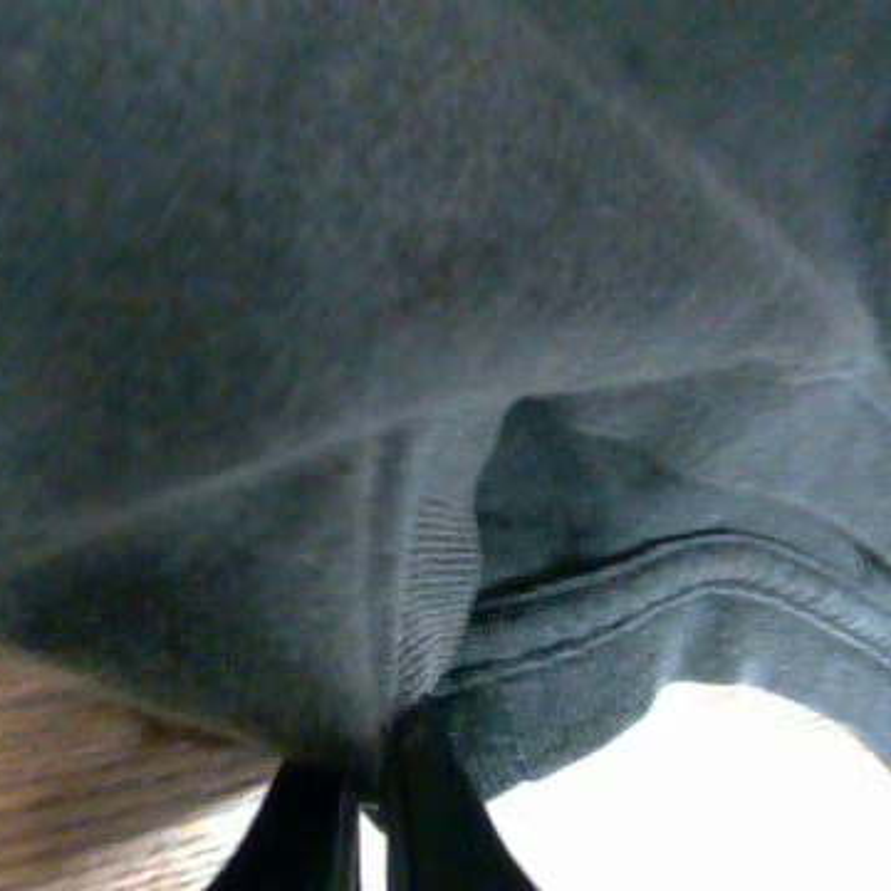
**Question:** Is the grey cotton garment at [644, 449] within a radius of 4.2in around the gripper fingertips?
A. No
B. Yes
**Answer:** B. Yes

